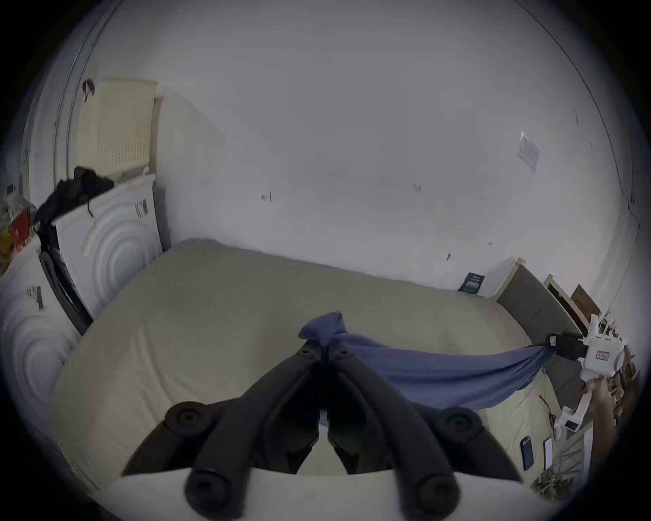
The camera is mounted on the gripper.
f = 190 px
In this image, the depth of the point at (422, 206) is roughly 0.789 m.
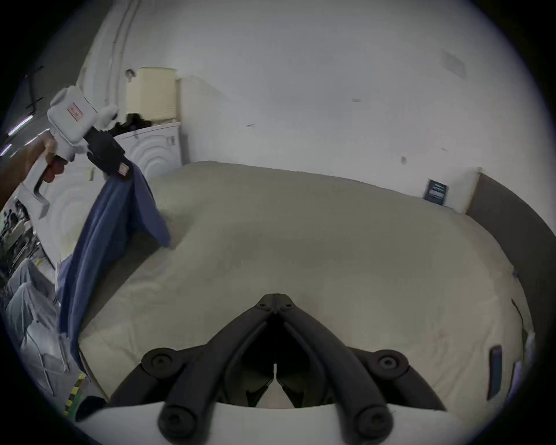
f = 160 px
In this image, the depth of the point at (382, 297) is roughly 0.245 m.
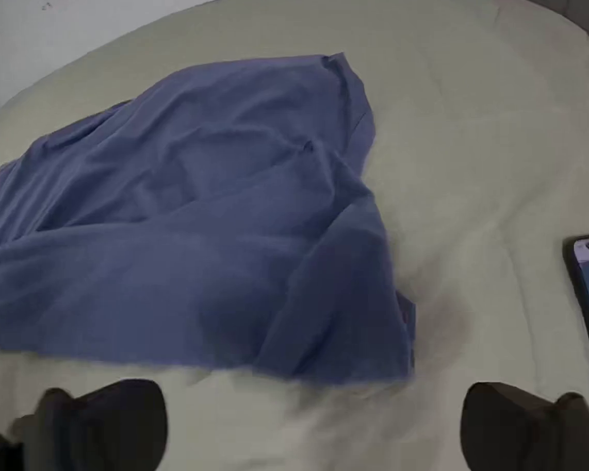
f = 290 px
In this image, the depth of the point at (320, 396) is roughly 0.153 m.
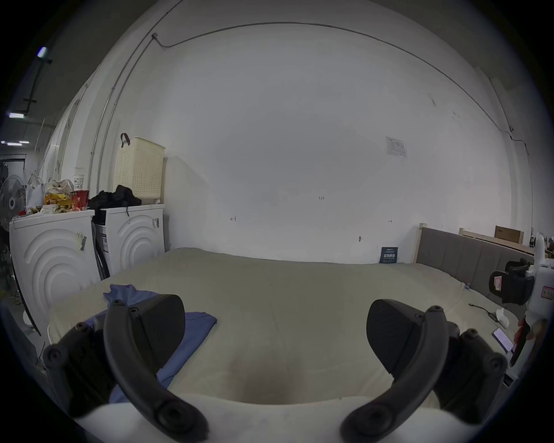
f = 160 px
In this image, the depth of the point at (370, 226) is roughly 1.142 m.
